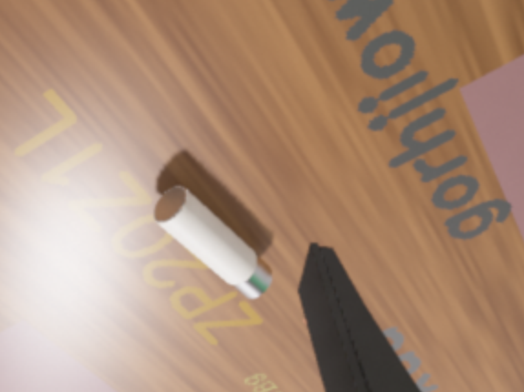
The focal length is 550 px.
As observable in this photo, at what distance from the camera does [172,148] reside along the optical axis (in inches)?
6.85

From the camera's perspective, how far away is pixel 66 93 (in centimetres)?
15.3

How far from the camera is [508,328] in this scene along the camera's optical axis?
27.6 cm

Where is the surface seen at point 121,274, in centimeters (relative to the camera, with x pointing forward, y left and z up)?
(20.6, 5.3, -2.9)

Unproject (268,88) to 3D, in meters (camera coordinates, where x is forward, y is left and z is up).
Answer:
(0.168, -0.001, 0.033)

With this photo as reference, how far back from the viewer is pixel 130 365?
0.794 feet

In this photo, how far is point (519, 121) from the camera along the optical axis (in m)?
0.20

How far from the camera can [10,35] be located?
13.7cm

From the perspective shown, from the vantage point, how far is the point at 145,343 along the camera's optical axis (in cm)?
23.4

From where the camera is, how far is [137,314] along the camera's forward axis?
0.22m

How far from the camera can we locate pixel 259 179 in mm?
190
